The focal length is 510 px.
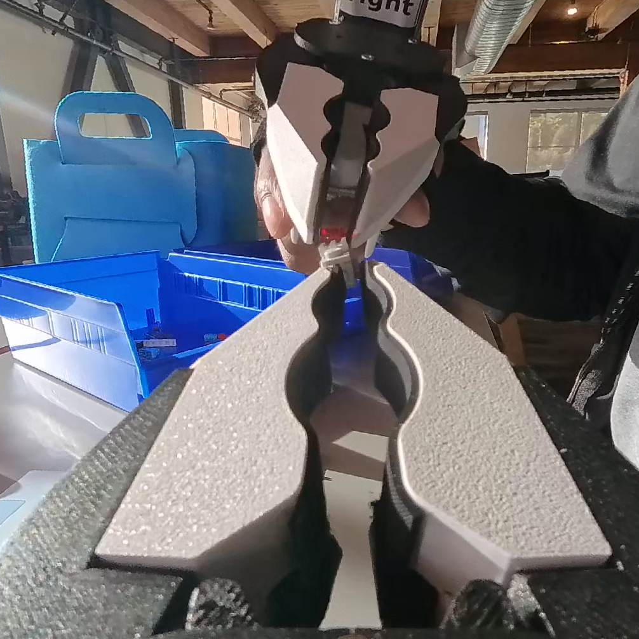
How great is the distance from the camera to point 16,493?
33.5cm

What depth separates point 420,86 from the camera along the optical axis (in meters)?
0.227

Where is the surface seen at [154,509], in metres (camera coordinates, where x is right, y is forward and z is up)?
(-0.022, 0.071, -0.026)

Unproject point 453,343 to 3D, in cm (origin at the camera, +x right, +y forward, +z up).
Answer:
(2.7, 10.0, -0.5)

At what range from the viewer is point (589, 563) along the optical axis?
61 mm

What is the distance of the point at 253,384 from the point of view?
0.303 feet

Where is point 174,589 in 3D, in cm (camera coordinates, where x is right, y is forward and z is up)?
(-1.7, 6.2, -3.2)

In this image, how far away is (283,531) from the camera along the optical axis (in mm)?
70

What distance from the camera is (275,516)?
6.9 centimetres

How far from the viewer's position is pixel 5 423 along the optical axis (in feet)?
1.443

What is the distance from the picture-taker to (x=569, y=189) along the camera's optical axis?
1.302 feet

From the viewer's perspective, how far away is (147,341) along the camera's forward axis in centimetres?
62.6
